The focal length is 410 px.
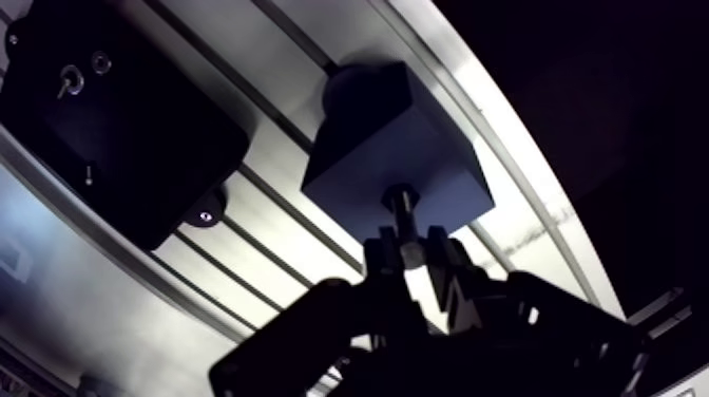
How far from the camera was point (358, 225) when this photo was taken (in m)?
0.217

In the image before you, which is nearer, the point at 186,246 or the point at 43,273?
the point at 186,246

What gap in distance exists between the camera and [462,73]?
23.3 centimetres

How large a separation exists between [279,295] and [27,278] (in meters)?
0.345

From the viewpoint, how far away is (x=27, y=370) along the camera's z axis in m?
0.582

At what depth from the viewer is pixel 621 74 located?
1.002 metres

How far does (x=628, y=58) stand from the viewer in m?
0.967

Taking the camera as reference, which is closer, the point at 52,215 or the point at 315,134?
the point at 315,134

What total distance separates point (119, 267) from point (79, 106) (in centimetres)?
17.0

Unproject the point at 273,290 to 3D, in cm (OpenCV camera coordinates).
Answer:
(-6.1, 8.2, 36.7)

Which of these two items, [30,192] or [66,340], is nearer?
[30,192]

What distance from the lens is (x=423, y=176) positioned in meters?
0.198

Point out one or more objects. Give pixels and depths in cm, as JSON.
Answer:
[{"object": "blue block", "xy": [359, 137], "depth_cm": 19.6}]

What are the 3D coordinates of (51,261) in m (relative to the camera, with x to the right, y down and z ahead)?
(-0.327, 0.067, 0.371)

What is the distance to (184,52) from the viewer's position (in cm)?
24.0

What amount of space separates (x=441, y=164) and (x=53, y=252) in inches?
15.99

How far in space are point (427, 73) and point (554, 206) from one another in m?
0.148

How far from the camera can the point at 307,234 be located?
32.2 cm
